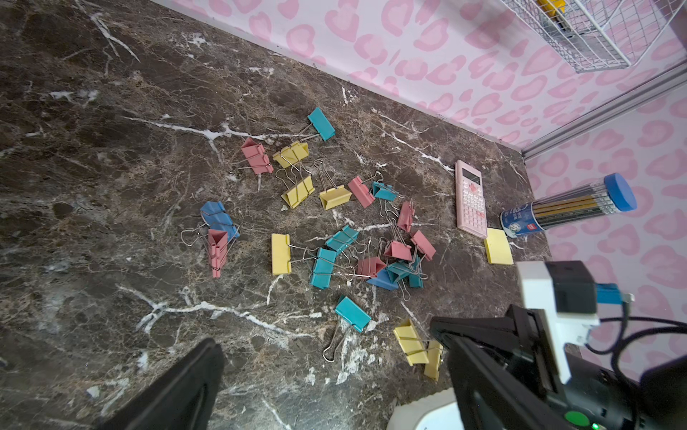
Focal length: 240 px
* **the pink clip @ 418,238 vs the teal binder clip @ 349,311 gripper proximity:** teal binder clip
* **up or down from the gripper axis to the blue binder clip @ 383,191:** down
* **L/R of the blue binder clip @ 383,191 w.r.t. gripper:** right
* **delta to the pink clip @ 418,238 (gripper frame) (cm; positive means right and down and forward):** 15, 15, 31
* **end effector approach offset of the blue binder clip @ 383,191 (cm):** 34
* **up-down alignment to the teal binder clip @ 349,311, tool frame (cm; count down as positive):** 19
